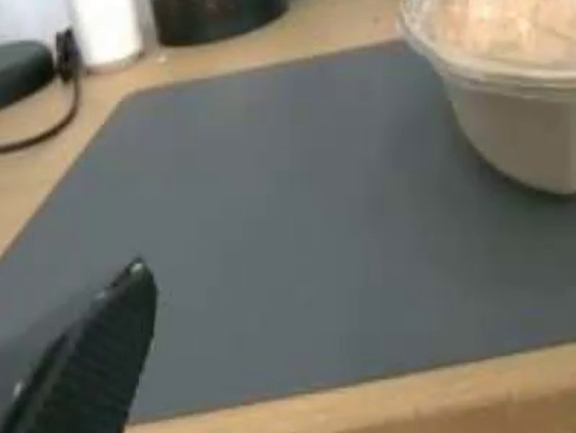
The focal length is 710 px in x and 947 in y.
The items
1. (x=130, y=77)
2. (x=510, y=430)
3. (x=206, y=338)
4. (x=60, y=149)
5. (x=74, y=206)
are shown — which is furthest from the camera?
(x=130, y=77)

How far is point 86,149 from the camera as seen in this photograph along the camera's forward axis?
550 mm

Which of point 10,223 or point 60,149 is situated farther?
point 60,149

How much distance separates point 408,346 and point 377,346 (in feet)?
0.04

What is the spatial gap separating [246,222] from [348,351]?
12.5 centimetres

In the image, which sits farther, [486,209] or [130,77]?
[130,77]

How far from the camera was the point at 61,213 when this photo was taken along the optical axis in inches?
18.15

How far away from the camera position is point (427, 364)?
266 mm

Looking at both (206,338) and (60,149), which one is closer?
(206,338)

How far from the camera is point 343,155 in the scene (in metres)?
0.44

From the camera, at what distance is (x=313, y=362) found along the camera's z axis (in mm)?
284

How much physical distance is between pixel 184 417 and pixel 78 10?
526 mm

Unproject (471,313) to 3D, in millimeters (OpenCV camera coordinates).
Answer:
(76, 30, 284)

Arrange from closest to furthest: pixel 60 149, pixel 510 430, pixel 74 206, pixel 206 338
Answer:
pixel 510 430, pixel 206 338, pixel 74 206, pixel 60 149

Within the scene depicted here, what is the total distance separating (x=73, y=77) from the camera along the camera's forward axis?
0.74 meters

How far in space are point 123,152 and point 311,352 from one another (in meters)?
0.28

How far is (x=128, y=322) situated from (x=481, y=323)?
19.6 centimetres

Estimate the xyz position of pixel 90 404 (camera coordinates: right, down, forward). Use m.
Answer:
(-0.027, 0.019, 0.102)

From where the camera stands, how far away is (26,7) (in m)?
0.94

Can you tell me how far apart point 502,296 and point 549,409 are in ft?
0.18

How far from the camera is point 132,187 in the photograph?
0.47 m

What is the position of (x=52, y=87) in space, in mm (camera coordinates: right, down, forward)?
(-233, -98, 746)

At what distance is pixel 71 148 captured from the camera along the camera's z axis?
570 mm
